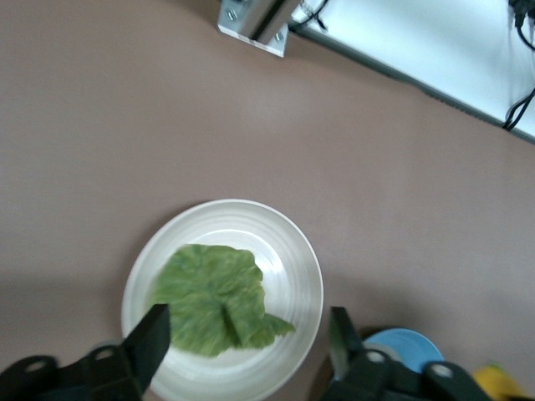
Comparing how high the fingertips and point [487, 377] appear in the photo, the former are higher.
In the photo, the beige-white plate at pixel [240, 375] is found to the left of the gripper.
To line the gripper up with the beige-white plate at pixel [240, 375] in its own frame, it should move 19 millimetres left and 121 millimetres down.
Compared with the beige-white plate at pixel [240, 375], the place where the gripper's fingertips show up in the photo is higher.
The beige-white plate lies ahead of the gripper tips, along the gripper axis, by 145 millimetres.
